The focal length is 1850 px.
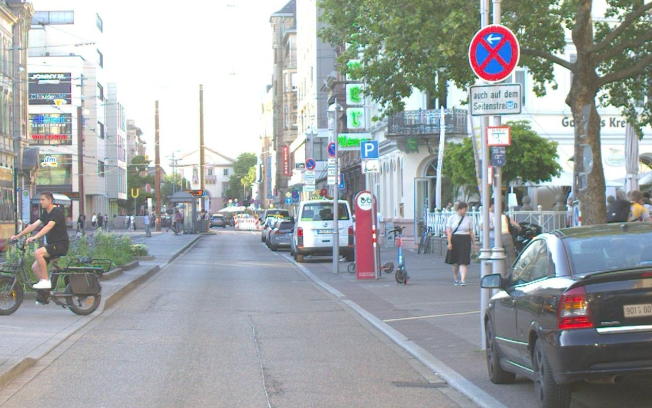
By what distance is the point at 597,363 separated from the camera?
13.3 m

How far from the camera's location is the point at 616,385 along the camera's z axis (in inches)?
541

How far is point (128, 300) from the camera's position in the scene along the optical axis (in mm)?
31451

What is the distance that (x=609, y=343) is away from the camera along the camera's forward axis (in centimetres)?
1338

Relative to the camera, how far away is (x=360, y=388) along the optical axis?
656 inches

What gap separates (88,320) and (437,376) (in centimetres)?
953

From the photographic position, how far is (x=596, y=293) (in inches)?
529

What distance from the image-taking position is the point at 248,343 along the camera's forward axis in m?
22.1

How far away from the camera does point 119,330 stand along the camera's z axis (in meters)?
24.5

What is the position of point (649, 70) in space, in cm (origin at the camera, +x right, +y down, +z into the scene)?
(766, -315, 4433)

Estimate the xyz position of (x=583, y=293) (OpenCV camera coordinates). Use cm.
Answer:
(185, 64, 1340)

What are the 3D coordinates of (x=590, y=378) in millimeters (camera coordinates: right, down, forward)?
(1900, 1242, 13355)

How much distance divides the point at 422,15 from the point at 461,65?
7.35m

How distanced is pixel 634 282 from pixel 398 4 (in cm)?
2563

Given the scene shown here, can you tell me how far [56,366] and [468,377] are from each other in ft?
13.7

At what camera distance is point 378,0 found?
4214 cm
